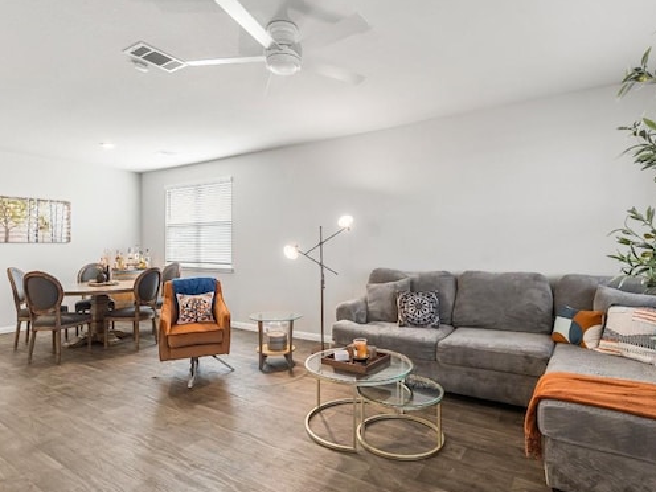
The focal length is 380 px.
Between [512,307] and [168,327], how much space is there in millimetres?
3123

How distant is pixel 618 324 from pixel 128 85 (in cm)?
430

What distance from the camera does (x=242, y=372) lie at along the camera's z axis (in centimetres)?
378

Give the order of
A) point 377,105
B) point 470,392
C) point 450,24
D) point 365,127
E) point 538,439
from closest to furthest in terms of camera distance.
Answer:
point 538,439, point 450,24, point 470,392, point 377,105, point 365,127

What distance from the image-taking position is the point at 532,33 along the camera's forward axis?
250 centimetres

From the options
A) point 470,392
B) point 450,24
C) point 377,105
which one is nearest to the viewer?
point 450,24

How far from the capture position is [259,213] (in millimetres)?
5527

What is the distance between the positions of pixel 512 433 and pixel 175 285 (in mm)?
3182

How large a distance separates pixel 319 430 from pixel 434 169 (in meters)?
2.90

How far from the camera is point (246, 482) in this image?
2049 millimetres

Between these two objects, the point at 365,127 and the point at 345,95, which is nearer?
the point at 345,95

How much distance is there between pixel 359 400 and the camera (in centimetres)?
263

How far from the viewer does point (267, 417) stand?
2799mm

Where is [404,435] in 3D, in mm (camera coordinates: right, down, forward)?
(509, 1268, 2499)

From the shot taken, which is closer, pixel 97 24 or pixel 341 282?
pixel 97 24

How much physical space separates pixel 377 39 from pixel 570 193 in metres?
2.30

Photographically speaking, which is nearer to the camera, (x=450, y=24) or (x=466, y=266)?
(x=450, y=24)

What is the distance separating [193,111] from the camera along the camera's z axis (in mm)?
3931

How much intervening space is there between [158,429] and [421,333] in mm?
2171

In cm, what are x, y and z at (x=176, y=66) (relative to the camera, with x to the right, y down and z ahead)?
(-111, -132, 286)

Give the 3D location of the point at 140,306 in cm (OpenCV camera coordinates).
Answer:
(-242, 78, 497)

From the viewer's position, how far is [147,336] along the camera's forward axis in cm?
534

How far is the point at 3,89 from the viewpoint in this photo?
134 inches
